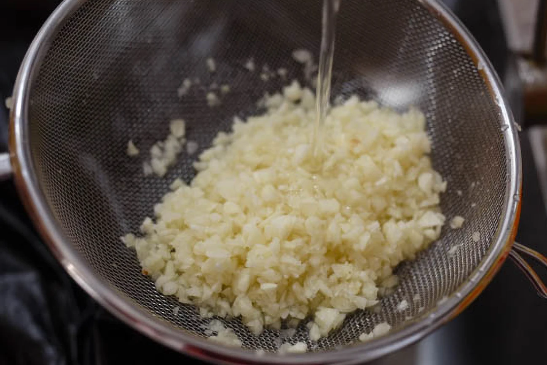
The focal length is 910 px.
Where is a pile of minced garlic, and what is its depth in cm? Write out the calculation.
Pixel: (297, 214)
Opposite edges: (150, 274), (428, 160)
Size in pixels = √((428 - 150)² + (274 - 160)²) = 300 px
Physical size ≈ 11.4 cm
Distance = focal length · physical size / size in pixels = 910 · 11.4 / 300 = 34.6 cm
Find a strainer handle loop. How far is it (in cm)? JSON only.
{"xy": [534, 274], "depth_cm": 31.0}
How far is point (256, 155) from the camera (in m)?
0.362
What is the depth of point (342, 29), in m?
0.390
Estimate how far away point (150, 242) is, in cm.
35.0
